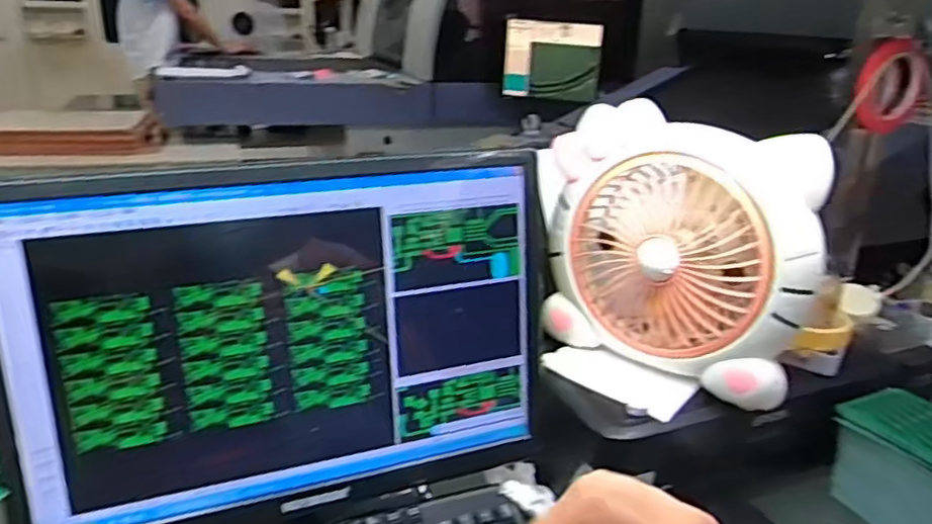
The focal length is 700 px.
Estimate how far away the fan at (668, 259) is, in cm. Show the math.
Edge pixels: (651, 99), (653, 418)
Actual span ≈ 31.5 cm
Span in pixels = sqrt((653 - 651)^2 + (418 - 99)^2) = 319 px
Depth = focal length * actual span / span in pixels = 700 * 31.5 / 319 = 69.1 cm
